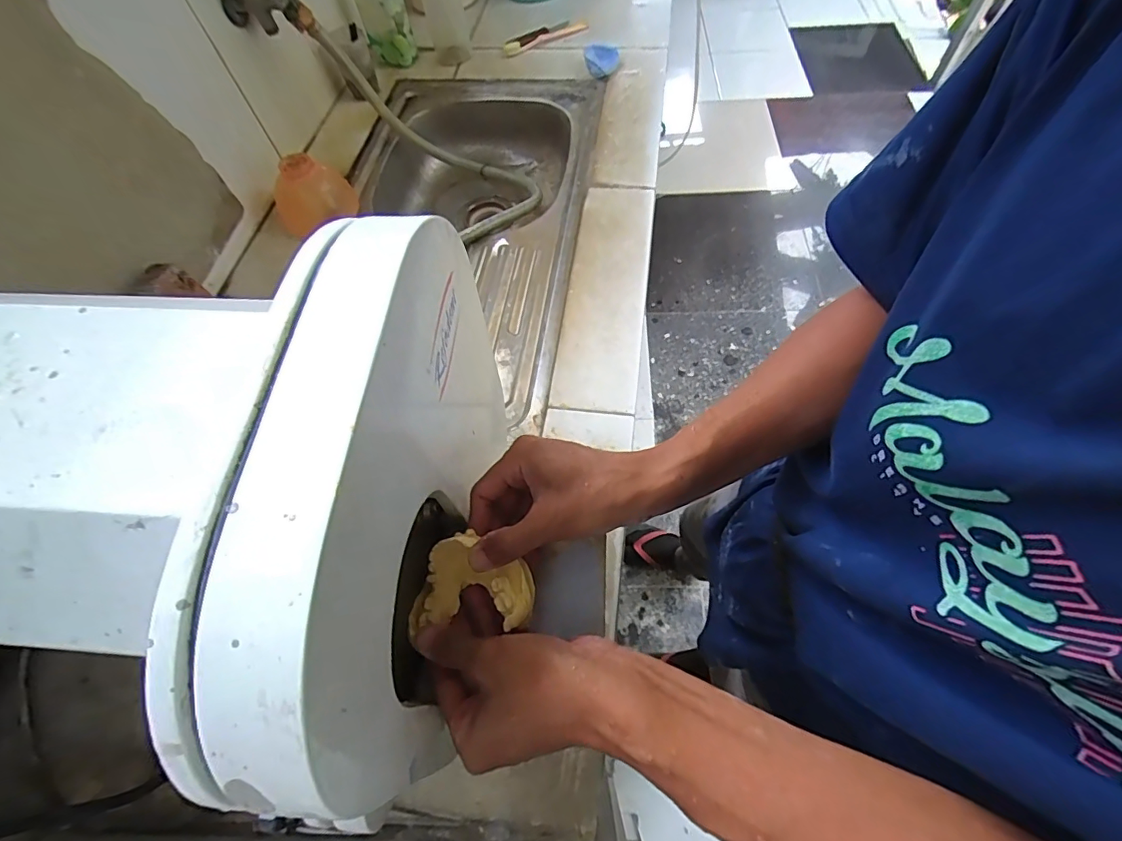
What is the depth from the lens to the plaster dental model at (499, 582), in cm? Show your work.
Edge pixels: (413, 605), (534, 605)
Real size across the view ≈ 7.6 cm
Size in pixels = 534 − 413 = 121 px
Focal length ≈ 500 px
Distance from the camera = focal length × real size ÷ size in pixels = 500 × 7.6 ÷ 121 = 31.4 cm
